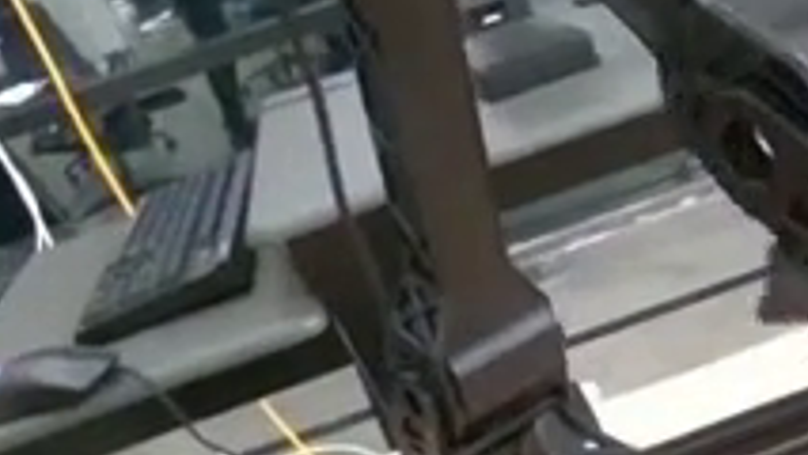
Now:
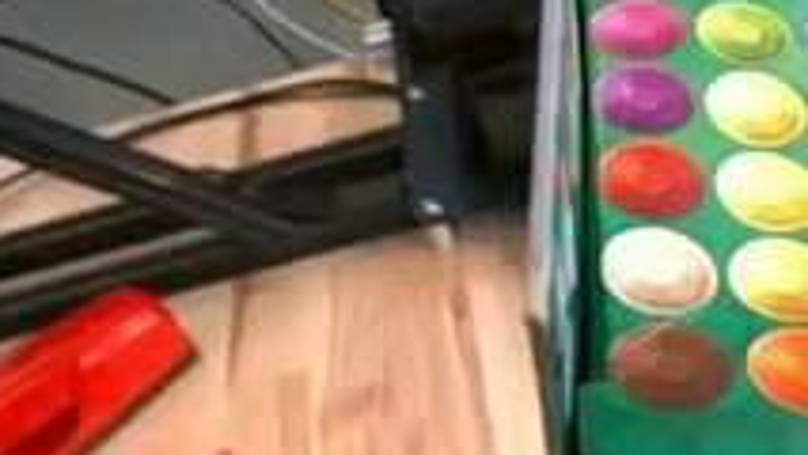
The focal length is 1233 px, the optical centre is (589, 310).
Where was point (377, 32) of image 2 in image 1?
out of view
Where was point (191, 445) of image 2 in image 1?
out of view
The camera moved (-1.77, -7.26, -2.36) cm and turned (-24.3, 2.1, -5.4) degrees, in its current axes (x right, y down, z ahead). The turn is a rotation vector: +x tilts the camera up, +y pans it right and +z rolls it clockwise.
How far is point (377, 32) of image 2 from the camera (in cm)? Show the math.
In image 1: out of view, so can't triangulate
Depth by eye ≈ 77.9 cm
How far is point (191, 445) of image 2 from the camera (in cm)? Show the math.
In image 1: out of view, so can't triangulate
Depth by eye ≈ 59.3 cm
